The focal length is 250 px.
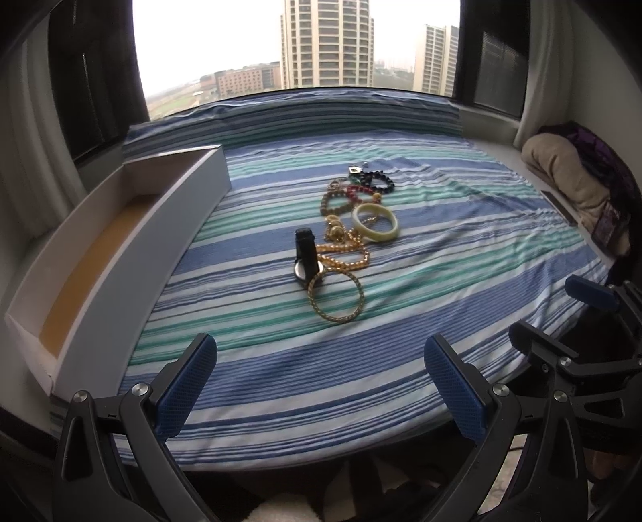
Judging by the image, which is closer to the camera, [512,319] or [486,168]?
[512,319]

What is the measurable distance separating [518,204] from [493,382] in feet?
1.573

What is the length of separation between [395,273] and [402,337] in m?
0.094

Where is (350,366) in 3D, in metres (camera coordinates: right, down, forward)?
(0.033, 0.105, 0.243)

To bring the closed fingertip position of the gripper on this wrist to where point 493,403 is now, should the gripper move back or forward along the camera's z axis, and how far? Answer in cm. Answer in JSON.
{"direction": "back", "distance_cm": 7.3}

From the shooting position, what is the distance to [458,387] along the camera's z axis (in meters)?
0.076

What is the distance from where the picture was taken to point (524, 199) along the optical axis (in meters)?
0.473

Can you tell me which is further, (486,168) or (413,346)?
(486,168)

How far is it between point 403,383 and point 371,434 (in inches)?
2.49

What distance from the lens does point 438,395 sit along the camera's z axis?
0.213 m

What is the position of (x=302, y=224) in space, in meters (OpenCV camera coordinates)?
(-0.026, -0.067, 0.396)

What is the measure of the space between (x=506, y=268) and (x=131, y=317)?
0.554 metres

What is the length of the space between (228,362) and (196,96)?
861 millimetres

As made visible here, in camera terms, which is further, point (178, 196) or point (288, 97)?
point (288, 97)

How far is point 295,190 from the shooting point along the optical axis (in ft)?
1.532

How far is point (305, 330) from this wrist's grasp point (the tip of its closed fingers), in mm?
147

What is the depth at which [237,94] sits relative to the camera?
68.1cm

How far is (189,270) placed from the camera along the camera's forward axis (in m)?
0.334

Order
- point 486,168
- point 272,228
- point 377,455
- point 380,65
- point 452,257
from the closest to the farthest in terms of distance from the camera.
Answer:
1. point 377,455
2. point 452,257
3. point 272,228
4. point 486,168
5. point 380,65

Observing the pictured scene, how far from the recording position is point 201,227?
1.312 feet

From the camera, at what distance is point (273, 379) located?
0.770ft

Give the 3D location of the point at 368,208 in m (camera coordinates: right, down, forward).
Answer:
(0.083, -0.096, 0.402)

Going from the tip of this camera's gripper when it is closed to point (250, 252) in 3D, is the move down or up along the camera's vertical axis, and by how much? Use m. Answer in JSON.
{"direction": "up", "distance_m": 0.054}

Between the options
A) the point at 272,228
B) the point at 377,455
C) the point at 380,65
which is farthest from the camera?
the point at 380,65

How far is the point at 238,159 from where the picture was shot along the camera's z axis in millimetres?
581

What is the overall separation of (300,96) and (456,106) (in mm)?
617

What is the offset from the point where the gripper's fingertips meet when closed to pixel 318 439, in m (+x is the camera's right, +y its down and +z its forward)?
(0.001, 0.129, 0.062)
